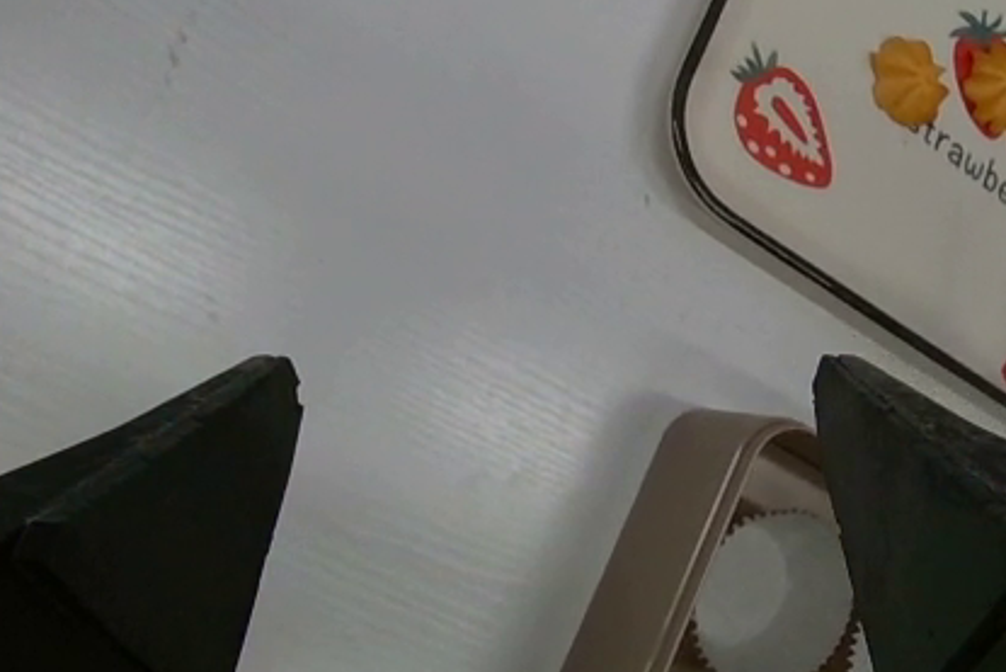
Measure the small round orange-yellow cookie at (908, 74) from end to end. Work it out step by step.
True size ~ 4.1 cm
Endpoints: (906, 38), (912, 125)
Size in pixels = sqrt((912 - 906)**2 + (125 - 38)**2) = 87 px
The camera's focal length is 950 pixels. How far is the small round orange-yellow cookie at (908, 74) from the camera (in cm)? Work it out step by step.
Depth = focal length * true size / size in pixels = 950 * 4.1 / 87 = 44.8 cm
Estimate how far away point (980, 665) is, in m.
0.09
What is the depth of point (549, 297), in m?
0.36
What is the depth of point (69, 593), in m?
0.09
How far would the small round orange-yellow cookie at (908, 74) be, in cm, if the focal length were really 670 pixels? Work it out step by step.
Depth = focal length * true size / size in pixels = 670 * 4.1 / 87 = 31.6 cm
